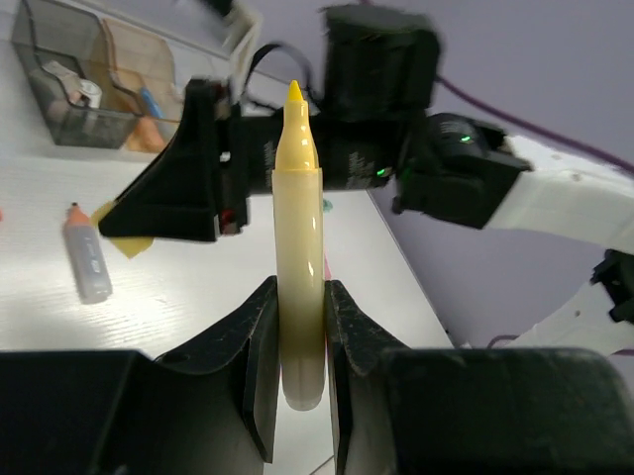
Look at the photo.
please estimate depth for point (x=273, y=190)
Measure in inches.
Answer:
4.5 in
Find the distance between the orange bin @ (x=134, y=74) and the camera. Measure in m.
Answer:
0.547 m
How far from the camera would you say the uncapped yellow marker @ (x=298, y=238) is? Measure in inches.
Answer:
4.5 in
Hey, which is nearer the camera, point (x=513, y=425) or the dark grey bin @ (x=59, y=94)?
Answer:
Point (x=513, y=425)
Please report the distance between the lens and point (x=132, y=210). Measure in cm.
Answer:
26.4 cm
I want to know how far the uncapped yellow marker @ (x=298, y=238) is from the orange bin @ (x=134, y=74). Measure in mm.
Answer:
559 mm
